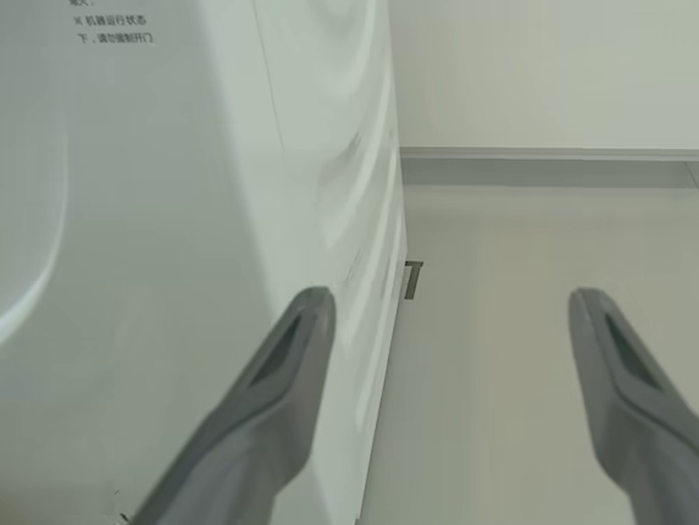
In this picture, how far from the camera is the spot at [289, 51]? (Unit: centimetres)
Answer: Around 34.0 centimetres.
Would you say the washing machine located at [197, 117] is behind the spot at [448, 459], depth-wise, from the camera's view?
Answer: No.
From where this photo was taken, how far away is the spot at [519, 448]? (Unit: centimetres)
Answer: Around 58.0 centimetres.
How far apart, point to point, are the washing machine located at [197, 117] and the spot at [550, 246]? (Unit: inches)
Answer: Around 28.4 inches.
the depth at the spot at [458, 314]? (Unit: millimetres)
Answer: Around 770 millimetres.
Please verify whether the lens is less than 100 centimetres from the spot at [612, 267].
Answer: Yes.
